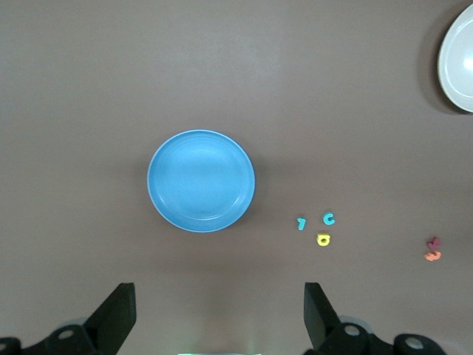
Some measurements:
<question>Could you tell me the width of the blue plate at [201, 174]?
[A] 10.3 centimetres [B] 19.7 centimetres [C] 37.6 centimetres</question>
<answer>[B]</answer>
<question>What is the depth value of the blue plate at [201, 174]?
[A] 101.3 centimetres [B] 29.7 centimetres [C] 54.9 centimetres</question>
<answer>[C]</answer>
